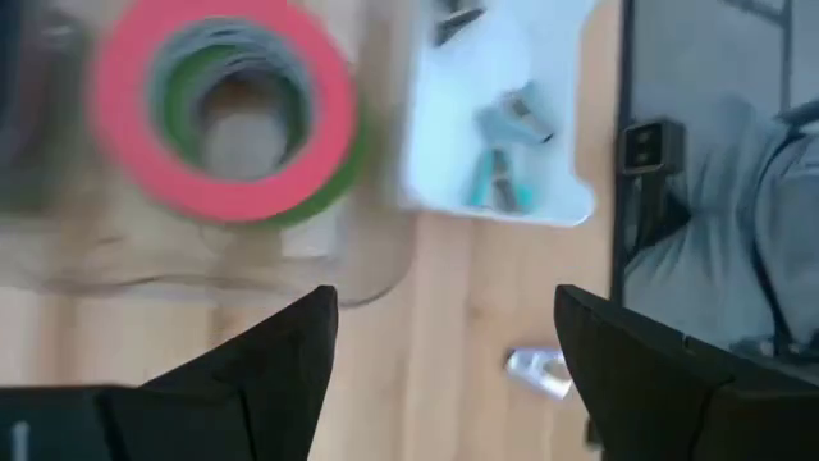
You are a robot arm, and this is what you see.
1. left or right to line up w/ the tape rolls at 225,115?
left
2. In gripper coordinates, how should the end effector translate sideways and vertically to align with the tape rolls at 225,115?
0.130 metres left; 0.037 metres up
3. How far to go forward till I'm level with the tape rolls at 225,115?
0.175 metres
